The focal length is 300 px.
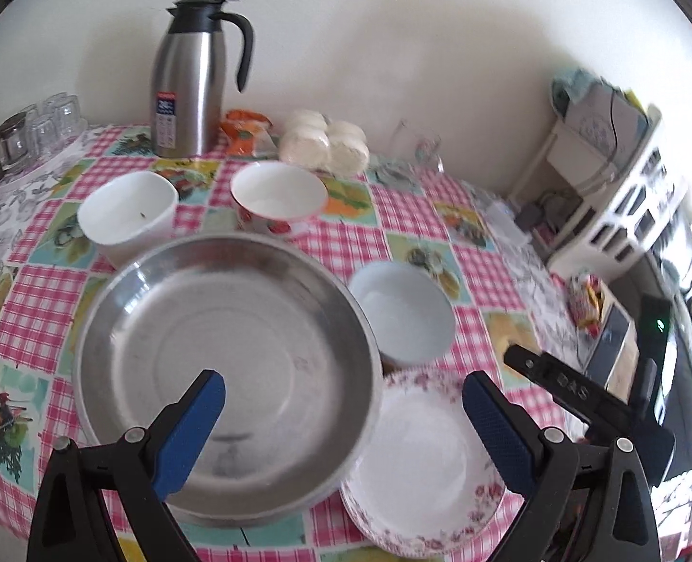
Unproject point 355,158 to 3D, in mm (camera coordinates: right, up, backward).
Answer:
(15, 199, -449)

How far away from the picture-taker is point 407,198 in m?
0.509

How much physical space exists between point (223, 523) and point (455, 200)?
2.045ft

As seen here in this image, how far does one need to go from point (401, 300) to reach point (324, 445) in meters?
0.172

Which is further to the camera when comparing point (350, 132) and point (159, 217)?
point (350, 132)

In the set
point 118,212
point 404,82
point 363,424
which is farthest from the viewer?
point 404,82

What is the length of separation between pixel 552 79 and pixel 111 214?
2.983 ft

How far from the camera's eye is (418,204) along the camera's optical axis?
50.8cm

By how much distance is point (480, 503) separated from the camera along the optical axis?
0.663 ft

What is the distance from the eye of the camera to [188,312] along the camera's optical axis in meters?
0.226

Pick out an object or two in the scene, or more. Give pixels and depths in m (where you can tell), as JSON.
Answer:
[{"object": "blue bowl", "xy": [403, 313], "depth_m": 0.303}, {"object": "strawberry bowl", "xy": [278, 196], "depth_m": 0.371}, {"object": "steel pan", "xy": [223, 368]}, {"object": "floral plate", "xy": [427, 460], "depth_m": 0.231}]

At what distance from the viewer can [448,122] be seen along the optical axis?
57.7 cm

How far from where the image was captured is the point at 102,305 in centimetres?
17.2

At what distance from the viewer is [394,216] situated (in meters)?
0.450

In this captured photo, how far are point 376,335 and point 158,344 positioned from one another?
19.9 cm

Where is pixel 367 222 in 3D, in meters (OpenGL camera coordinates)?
(0.031, 0.086, -0.423)

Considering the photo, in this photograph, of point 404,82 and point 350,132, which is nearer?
point 350,132

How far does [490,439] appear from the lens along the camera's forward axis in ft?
0.257
